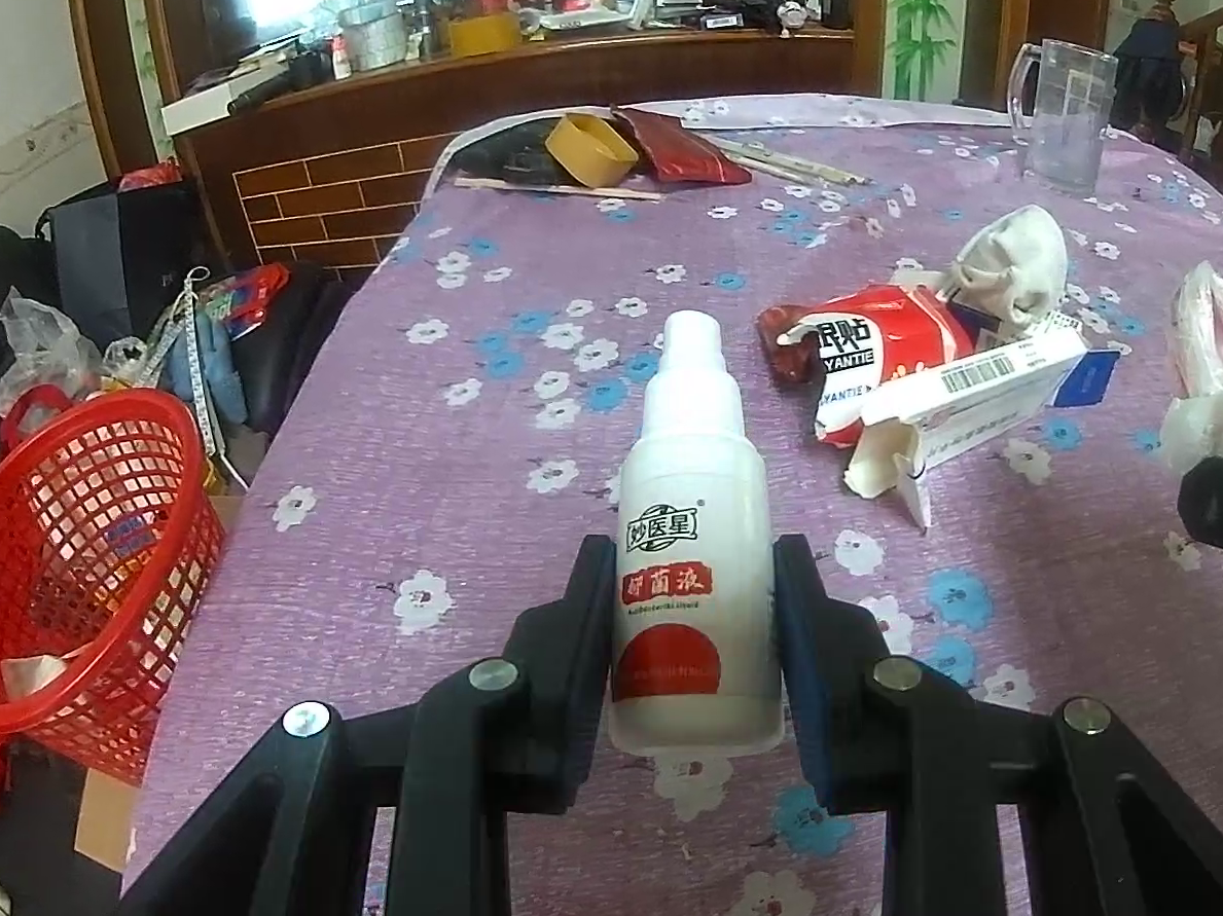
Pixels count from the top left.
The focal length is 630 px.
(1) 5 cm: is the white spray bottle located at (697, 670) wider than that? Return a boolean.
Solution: False
